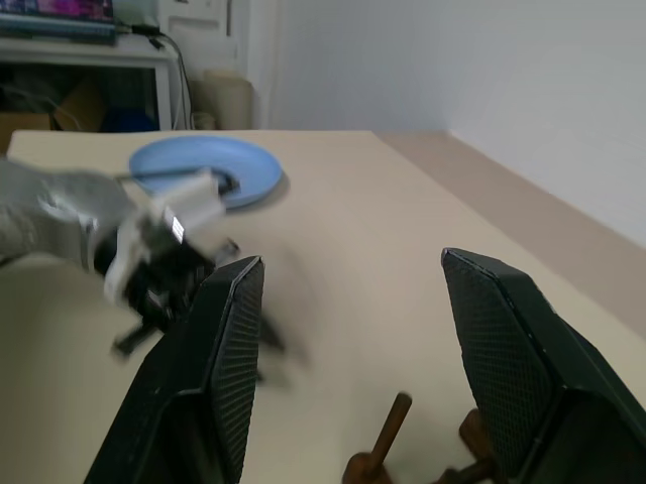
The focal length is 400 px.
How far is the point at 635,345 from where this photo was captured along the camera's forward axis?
1.261 feet

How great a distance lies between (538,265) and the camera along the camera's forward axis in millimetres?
477

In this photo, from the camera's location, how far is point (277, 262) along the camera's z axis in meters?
0.407

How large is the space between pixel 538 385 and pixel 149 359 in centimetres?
6.1

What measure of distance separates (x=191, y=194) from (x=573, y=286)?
428 mm

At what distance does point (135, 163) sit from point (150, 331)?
343mm

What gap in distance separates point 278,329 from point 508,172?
0.585 m

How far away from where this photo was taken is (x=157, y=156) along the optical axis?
566 millimetres

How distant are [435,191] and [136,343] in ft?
1.612

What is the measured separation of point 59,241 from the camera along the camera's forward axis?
0.896 feet

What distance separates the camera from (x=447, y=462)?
10.03 inches

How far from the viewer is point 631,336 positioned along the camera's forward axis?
395 mm

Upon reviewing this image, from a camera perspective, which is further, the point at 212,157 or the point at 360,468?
the point at 212,157

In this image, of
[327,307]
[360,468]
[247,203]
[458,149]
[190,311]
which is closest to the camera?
[190,311]

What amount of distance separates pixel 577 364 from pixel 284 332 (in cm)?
28.1

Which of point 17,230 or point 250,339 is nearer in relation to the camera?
point 250,339

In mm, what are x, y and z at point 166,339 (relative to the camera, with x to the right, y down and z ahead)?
(-25, 16, 66)

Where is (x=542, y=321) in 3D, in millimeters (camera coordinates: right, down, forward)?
(38, 13, 66)

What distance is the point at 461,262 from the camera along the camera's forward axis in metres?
0.091

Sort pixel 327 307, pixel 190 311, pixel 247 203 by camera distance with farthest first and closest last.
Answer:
pixel 247 203
pixel 327 307
pixel 190 311

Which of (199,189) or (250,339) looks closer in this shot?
(250,339)

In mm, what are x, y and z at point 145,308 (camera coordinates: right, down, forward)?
(-110, 42, 253)

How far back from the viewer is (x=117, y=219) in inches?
10.59
